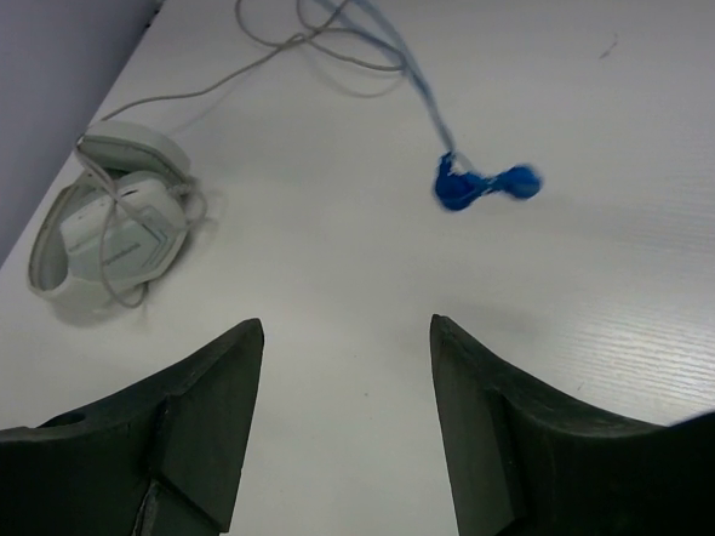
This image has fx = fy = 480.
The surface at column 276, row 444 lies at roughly 34.7 cm from the camera.
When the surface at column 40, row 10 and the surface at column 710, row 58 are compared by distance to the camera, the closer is the surface at column 710, row 58.
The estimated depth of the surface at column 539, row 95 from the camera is 38.0 cm.
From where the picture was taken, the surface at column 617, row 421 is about 7.1 cm away.
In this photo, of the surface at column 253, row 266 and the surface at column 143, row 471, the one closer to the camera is the surface at column 143, row 471.
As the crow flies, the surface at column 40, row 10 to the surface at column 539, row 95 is 68.6 cm.
